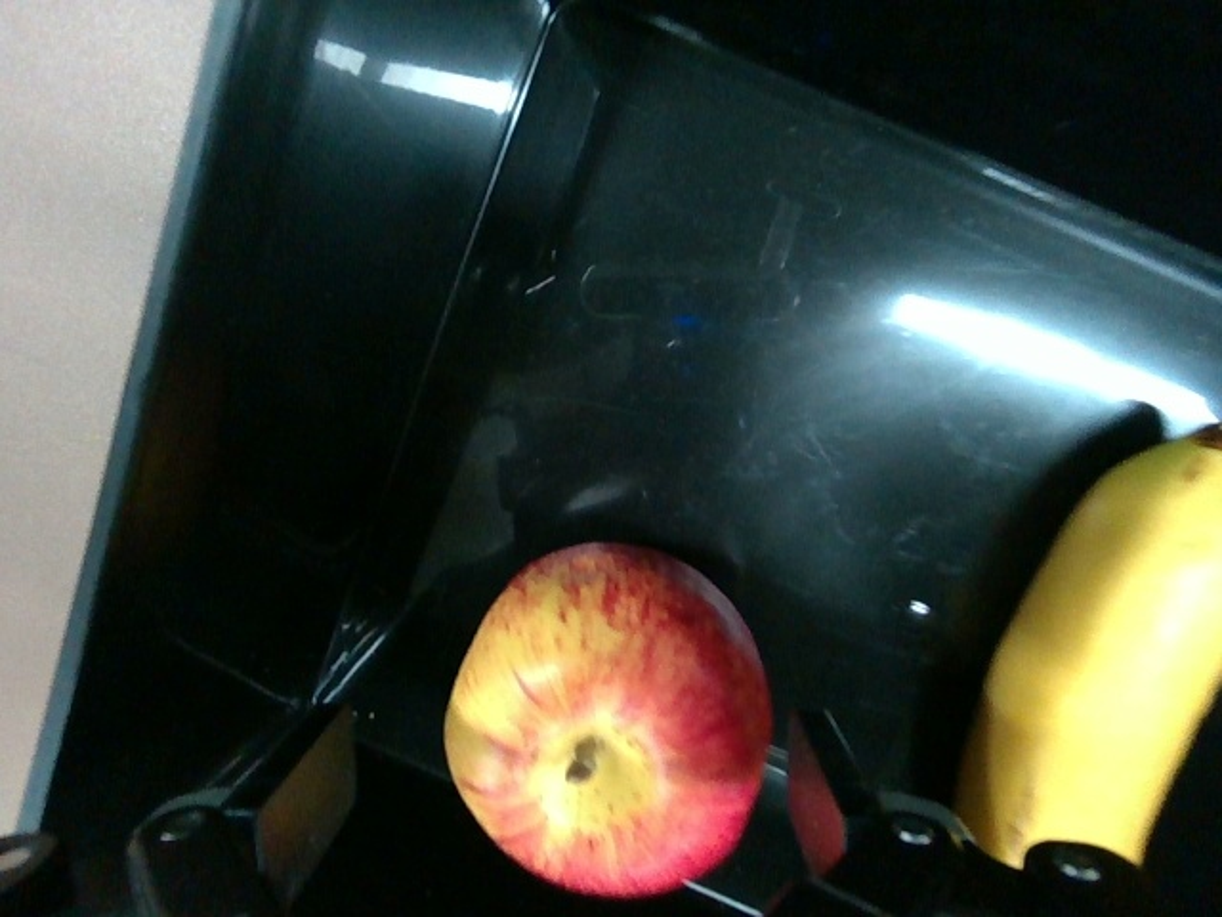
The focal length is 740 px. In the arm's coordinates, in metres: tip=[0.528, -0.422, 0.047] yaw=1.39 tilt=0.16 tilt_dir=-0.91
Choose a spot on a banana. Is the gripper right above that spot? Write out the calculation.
Banana: at (1098, 669)
Spot straight below the gripper: (570, 746)
Error right in the image: about 0.116 m
Error up in the image: about 0.015 m
Image right, in the arm's axes = (cos(yaw), sin(yaw)) = (cos(1.39), sin(1.39)) = (0.180, 0.984)
Image up, in the arm's axes = (-sin(yaw), cos(yaw)) = (-0.984, 0.180)
Move = error right * image right + error up * image up = 0.116 * (0.180, 0.984) + 0.015 * (-0.984, 0.180) = (0.006, 0.117) m
New position = tip + move = (0.528, -0.422) + (0.006, 0.117) = (0.534, -0.305) m
Distance to move = sqrt(0.006^2 + 0.117^2) = 0.117 m
Lined up (within 0.02 m)? 0.117 >= 0.02, so no
